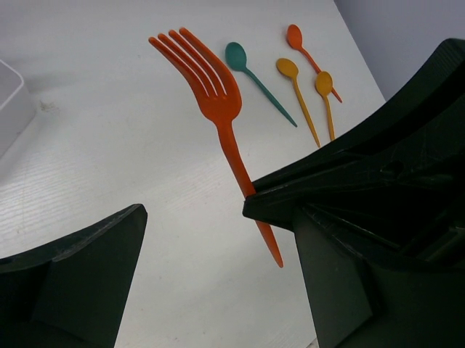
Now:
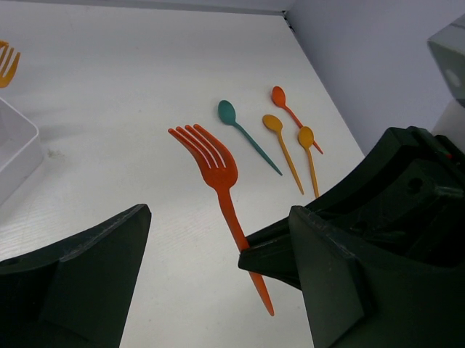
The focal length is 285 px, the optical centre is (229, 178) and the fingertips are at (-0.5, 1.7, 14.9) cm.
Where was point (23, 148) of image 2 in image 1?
[9, 100]
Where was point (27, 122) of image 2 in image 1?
[9, 70]
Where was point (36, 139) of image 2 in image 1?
[22, 90]
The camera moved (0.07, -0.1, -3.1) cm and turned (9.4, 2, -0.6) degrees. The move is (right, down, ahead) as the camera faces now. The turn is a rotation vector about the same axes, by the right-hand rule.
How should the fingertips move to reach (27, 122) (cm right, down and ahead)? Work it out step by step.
Match in image 1: (9, 70)
Lens distortion: small
Without the rotation = (9, 70) rotated by (-9.4, -2, 0.6) degrees = (5, 116)
Parallax in x = 5 - 27 = -22 px
Pixels from centre = 5 - 229 = -224 px
Depth = (focal length × move right - pixels from centre × move ahead) / parallax = (285 × 0.07 - (-224) × (-3.1)) / (-22) = (19.95 - 694.4) / (-22) = -674.45 / (-22) = 30.7 cm
Right of the camera ≈ -22.2 cm
Down from the camera ≈ -6.2 cm
From the fingertips = (right, down, depth) - fingertips = (-22.2, -6.2, 30.7) - (-0.5, 1.7, 14.9) = (-21.7, -7.9, 15.8) cm
Is that point where the fingertips would close? no
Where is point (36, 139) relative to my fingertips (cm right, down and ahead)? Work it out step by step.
Match in image 1: (22, 90)
Lens distortion: small
Without the rotation = (22, 90) rotated by (-9.4, -2, 0.6) degrees = (15, 135)
Parallax in x = 15 - 36 = -21 px
Pixels from centre = 15 - 229 = -214 px
Depth = (focal length × move right - pixels from centre × move ahead) / parallax = (285 × 0.07 - (-214) × (-3.1)) / (-21) = (19.95 - 663.4) / (-21) = -643.45 / (-21) = 30.6 cm
Right of the camera ≈ -21.0 cm
Down from the camera ≈ -4.2 cm
From the fingertips = (right, down, depth) - fingertips = (-21.0, -4.2, 30.6) - (-0.5, 1.7, 14.9) = (-20.5, -5.9, 15.7) cm
Is that point where the fingertips would close? no
